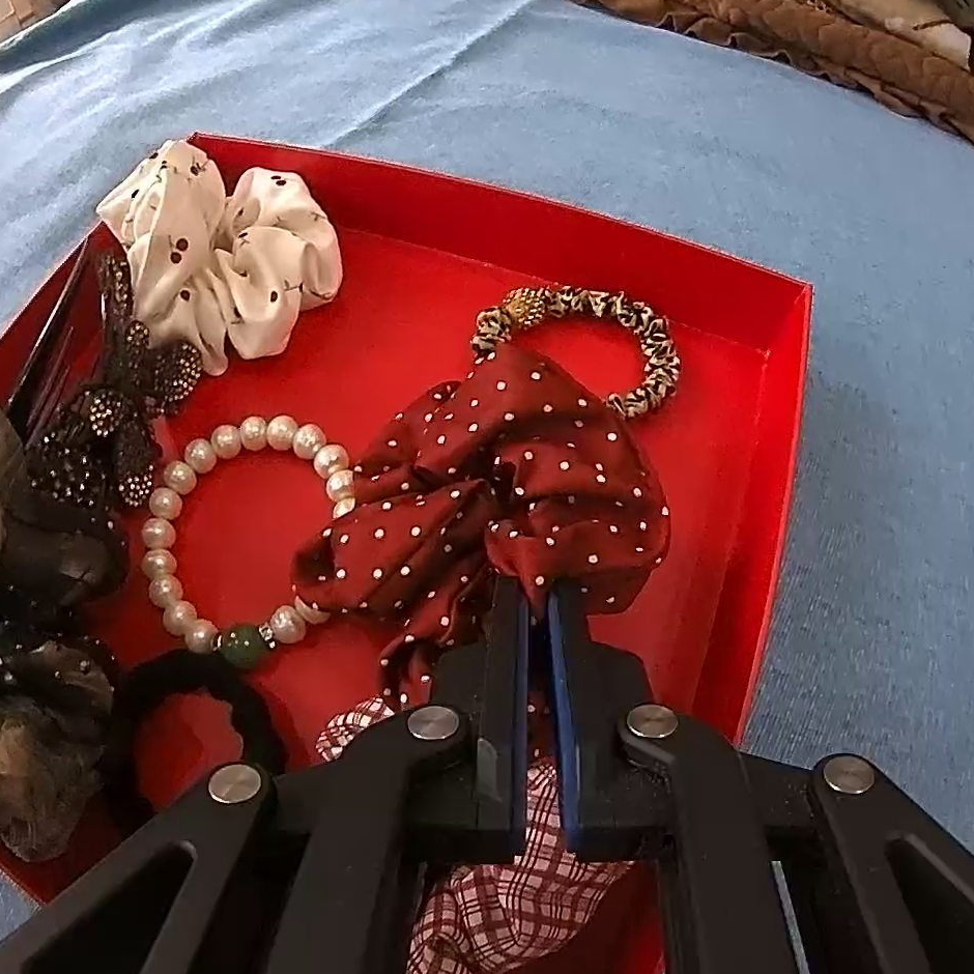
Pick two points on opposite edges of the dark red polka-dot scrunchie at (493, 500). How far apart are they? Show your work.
Physical span ≈ 7.4 cm
Edges: (333, 617), (632, 435)
Span in the image = √((632 - 333)² + (617 - 435)²) = 350 px
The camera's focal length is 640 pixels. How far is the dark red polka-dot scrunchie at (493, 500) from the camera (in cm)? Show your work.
Depth = focal length · physical span / span in the image = 640 · 7.4 / 350 = 13.5 cm
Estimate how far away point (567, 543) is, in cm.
11.5
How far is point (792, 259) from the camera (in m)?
0.232
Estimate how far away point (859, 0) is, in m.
0.286
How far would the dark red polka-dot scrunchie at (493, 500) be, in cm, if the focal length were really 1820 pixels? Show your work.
Depth = focal length · physical span / span in the image = 1820 · 7.4 / 350 = 38.5 cm
